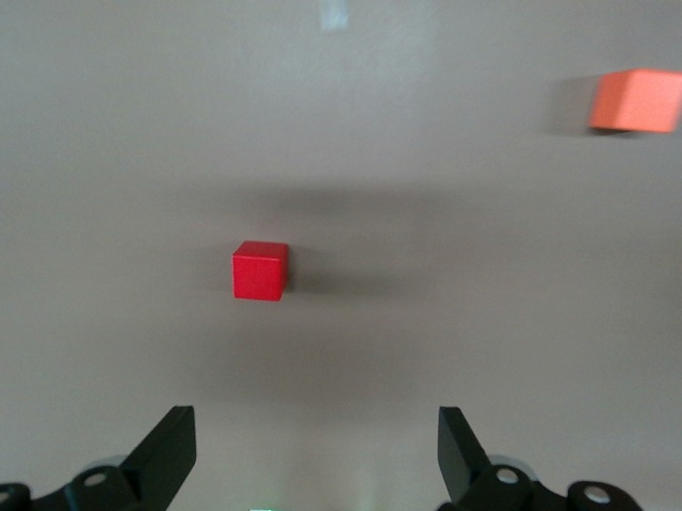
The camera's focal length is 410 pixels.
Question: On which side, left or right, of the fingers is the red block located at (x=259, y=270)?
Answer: left

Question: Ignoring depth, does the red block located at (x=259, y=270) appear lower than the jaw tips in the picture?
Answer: no

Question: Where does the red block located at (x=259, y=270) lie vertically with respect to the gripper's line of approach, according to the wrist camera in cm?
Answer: up 2.9

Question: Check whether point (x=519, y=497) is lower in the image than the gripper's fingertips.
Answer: yes

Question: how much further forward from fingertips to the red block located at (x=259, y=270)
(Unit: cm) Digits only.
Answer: 25.6

